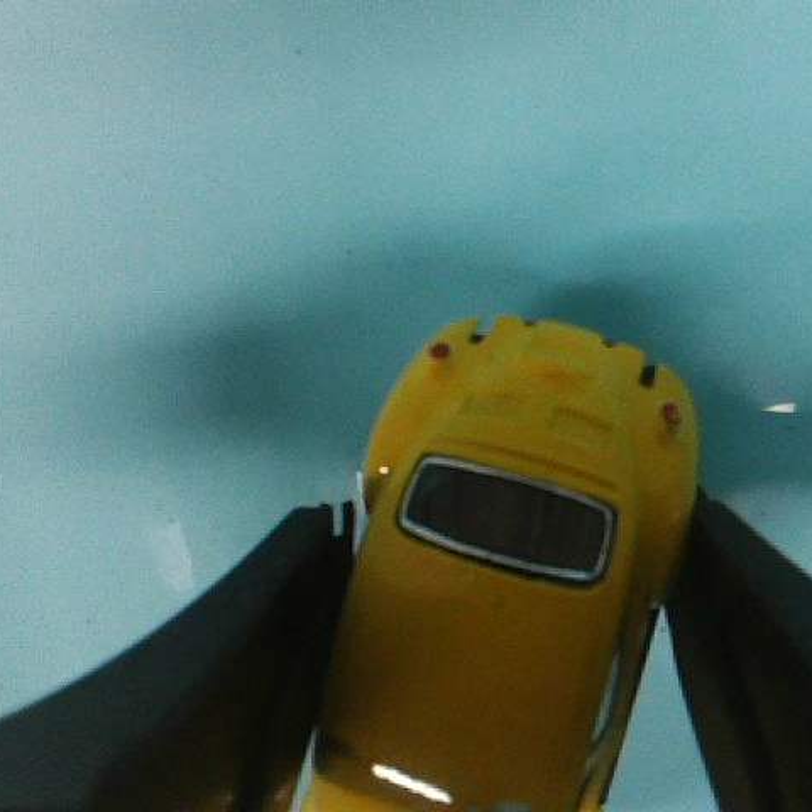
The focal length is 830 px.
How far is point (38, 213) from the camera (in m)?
0.15
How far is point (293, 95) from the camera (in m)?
0.15
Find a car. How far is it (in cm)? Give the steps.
Location: (528, 477)
Edges: (358, 552), (658, 605)
Span in the image = √((658 − 358)² + (605 − 552)²) = 305 px
Actual span ≈ 3.9 cm
Depth = focal length × actual span / span in the image = 830 × 3.9 / 305 = 10.6 cm
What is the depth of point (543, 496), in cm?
9.9
